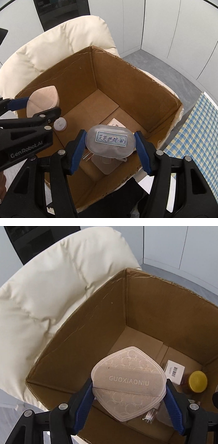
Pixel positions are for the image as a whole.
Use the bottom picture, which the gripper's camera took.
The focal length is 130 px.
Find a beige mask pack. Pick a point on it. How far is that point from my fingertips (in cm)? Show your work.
Where the fingertips would meet: pixel (127, 382), depth ≈ 13.1 cm
Beige mask pack: pixel (129, 385), depth ≈ 10.5 cm
Forward = object depth − fingertip depth = 10.5 − 13.1 = -2.6 cm
Right of the fingertips ≈ 0.1 cm
Down from the fingertips ≈ -0.5 cm
Distance = √(forward² + right² + down²) = √((-2.6)² + 0.1² + (-0.5)²) = 2.6 cm
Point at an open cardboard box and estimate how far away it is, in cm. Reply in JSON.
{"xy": [78, 336], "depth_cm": 21.6}
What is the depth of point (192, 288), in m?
1.07
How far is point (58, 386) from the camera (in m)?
0.21
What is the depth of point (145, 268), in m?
1.22
